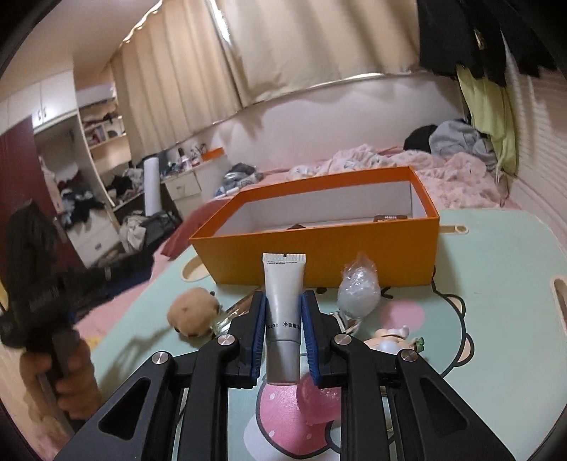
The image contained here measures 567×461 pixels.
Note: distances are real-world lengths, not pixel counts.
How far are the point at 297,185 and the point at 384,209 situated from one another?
0.393ft

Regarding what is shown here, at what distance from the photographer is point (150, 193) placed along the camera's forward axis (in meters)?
1.575

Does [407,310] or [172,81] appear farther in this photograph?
[172,81]

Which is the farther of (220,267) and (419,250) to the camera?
(220,267)

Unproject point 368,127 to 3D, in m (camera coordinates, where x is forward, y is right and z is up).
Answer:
(1.225, 0.569, 0.755)

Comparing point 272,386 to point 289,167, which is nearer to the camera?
point 272,386

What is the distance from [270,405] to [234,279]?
0.484 ft

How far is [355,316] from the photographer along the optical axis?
0.477 ft

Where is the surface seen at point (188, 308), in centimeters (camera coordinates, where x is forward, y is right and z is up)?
(17.5, -8.4, -6.0)

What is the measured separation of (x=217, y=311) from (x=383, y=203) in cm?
23.0

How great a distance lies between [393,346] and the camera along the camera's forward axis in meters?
0.095

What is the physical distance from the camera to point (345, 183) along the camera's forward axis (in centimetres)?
26.0

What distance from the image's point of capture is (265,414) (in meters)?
0.107

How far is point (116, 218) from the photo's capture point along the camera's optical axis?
1.586 meters

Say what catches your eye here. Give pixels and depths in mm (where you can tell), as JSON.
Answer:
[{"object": "clear plastic wrap ball", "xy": [358, 291]}, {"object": "small figurine", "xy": [388, 340], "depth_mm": 98}, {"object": "grey-white tube", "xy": [284, 312], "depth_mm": 106}, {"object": "open orange box", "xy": [319, 259], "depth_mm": 180}, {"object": "pale green lap table", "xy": [496, 255]}]

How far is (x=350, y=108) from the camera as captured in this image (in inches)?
47.01

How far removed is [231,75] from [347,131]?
941 millimetres

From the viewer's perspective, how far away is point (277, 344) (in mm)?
97
